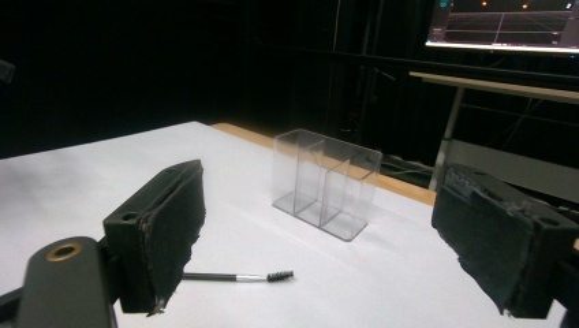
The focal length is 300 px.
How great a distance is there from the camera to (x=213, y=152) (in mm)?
590

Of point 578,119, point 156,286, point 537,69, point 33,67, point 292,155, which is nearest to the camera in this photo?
point 156,286

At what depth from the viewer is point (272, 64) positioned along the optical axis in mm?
1302

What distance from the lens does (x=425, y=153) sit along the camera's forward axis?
1.90 metres

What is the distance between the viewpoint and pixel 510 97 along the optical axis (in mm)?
1599

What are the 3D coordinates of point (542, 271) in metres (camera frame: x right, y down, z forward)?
(0.054, 0.023, 0.062)

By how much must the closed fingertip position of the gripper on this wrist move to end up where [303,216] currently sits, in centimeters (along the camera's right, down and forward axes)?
(1.1, 6.3, 27.9)

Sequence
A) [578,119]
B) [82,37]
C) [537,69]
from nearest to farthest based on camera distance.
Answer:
[82,37] → [537,69] → [578,119]

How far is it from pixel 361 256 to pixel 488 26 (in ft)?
4.87

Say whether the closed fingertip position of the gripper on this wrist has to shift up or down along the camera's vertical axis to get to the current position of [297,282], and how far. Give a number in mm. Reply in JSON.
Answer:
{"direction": "down", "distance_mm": 112}

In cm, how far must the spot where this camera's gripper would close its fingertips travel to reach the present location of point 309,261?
23.5

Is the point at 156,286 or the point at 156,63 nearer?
the point at 156,286

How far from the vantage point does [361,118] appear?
1768 millimetres

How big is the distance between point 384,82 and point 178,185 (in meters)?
1.95

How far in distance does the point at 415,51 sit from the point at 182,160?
1.48 meters

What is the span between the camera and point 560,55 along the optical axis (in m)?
1.22

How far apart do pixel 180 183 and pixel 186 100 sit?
1.07 meters

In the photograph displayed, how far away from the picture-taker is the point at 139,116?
3.077ft

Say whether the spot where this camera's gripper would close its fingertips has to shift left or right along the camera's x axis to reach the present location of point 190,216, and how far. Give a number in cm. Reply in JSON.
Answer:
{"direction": "left", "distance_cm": 3.7}

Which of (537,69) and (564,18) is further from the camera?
(537,69)

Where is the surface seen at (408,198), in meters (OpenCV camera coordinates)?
(0.192, 0.056, 0.473)

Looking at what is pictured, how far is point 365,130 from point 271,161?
61.75 inches

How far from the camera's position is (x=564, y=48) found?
1.20 meters

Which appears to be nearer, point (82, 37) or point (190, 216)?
point (190, 216)

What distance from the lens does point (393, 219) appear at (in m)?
0.41

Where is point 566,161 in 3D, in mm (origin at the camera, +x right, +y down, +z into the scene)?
(1476, -10, 1571)

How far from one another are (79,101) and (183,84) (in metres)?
0.33
